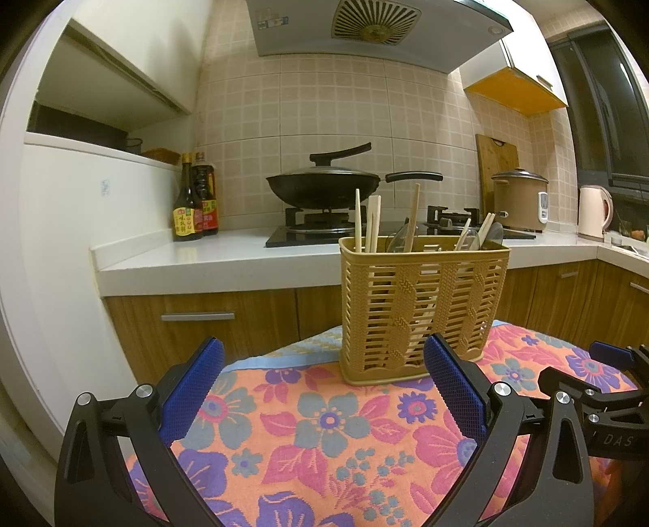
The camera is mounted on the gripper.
Which has the lower depth value, point (407, 410) or point (240, 66)? Format: JSON
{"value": "point (407, 410)"}
How far off is point (163, 131) from whoever took this picture (cm)? Format: JSON
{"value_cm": 75}
Depth difference? point (206, 234) vs. point (303, 187). [cm] Format: JSON
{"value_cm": 20}
Find out if point (164, 311) is farther than 70 cm from the camera
Format: JSON
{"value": false}
Checking: how far is point (414, 308) from my camera right now (cm)? Format: JSON
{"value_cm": 22}
how far away is point (240, 66) from point (407, 410)
[cm] Format: JSON
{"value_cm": 121}
